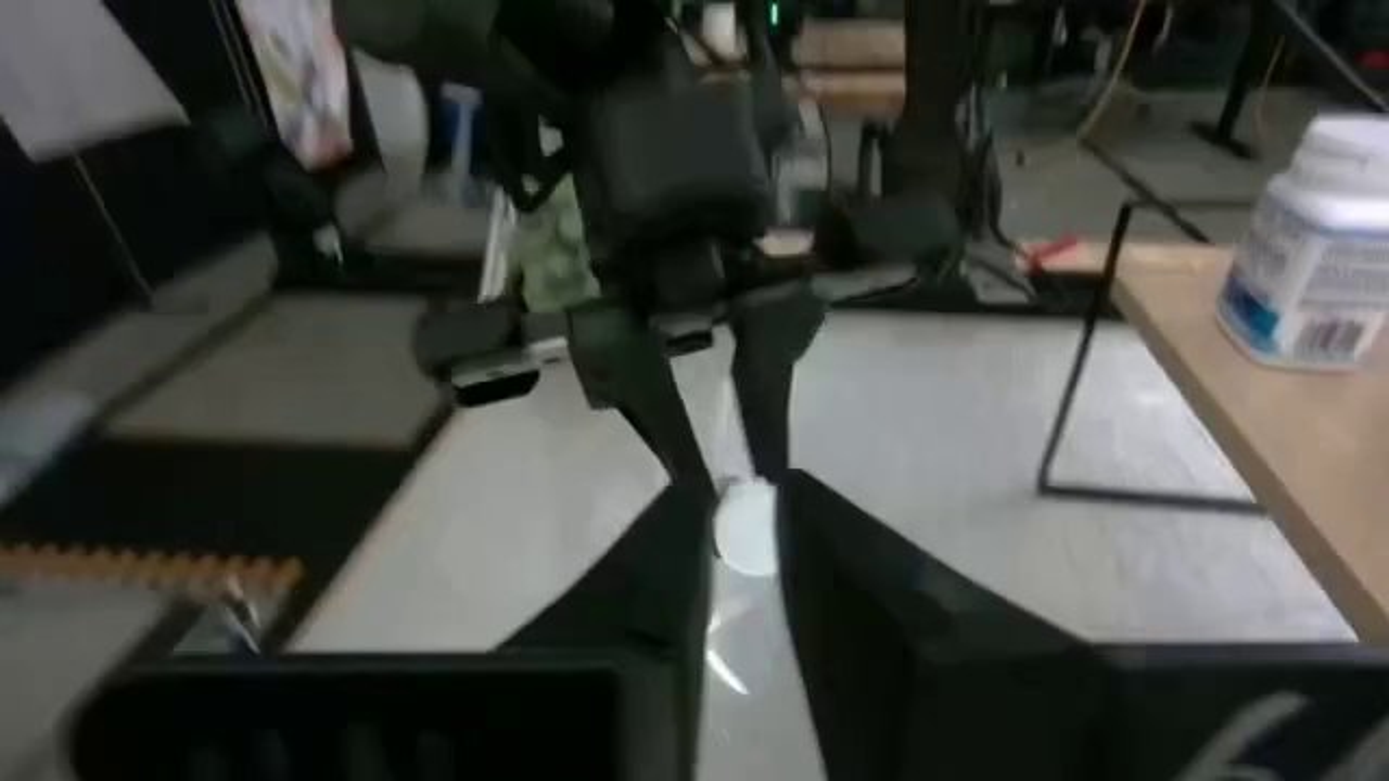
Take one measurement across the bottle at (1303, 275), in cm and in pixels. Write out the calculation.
True size ≈ 8.3 cm
Edges: (1303, 137), (1303, 367)
Apparent size = 367 - 137 = 230 px
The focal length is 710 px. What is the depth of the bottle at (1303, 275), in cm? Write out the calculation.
Distance = focal length * true size / apparent size = 710 * 8.3 / 230 = 25.6 cm
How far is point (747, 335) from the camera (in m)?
0.23
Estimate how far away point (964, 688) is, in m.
0.05
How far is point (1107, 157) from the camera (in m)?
3.40
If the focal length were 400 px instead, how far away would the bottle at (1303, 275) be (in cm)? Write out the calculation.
Distance = focal length * true size / apparent size = 400 * 8.3 / 230 = 14.4 cm
